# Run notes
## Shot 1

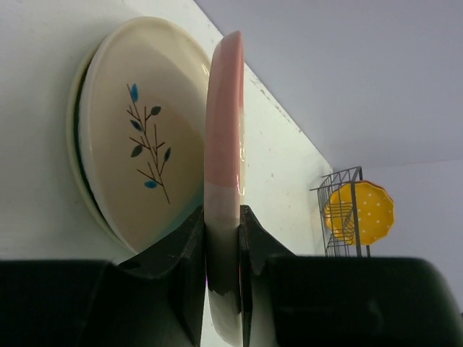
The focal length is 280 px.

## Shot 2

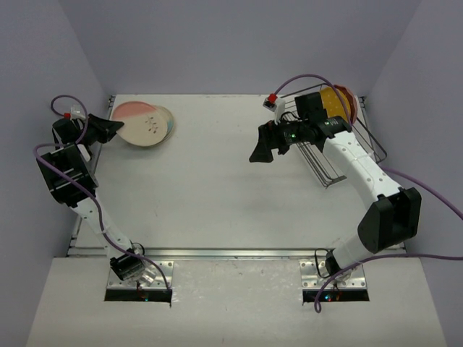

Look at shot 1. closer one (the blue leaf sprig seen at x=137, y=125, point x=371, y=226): blue leaf sprig seen at x=137, y=125
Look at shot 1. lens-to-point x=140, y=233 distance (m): 0.218
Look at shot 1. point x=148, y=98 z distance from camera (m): 0.237
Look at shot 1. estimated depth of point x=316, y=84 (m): 0.517
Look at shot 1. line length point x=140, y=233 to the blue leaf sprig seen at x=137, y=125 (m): 0.084
